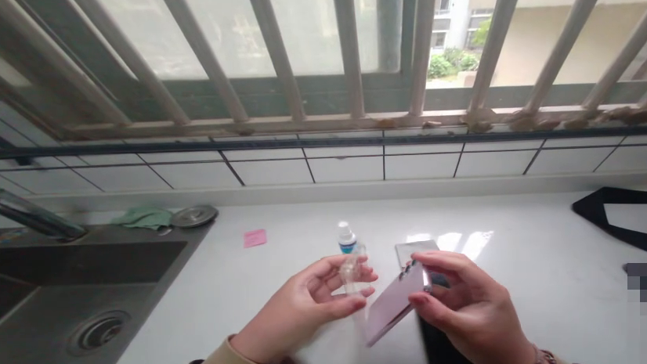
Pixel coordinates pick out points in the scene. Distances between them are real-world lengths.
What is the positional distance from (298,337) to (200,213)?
1.486ft

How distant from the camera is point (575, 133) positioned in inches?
15.66

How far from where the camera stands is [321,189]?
56.3 cm

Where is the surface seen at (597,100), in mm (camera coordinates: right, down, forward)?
(458, -188, 375)

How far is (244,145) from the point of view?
0.52 meters

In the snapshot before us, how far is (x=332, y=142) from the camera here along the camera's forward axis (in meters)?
0.48

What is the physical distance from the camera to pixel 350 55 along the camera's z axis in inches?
15.82

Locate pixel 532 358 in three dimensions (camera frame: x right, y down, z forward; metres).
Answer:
(0.180, 0.204, 0.155)

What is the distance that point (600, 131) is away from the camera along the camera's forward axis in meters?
0.39

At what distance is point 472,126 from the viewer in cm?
41.9

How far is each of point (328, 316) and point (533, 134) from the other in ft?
1.68

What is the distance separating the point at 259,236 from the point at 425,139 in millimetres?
399

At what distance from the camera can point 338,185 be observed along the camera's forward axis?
55.5 cm

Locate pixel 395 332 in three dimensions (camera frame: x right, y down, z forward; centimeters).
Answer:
(9.1, 26.4, 27.9)

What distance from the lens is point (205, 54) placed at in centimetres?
44.8
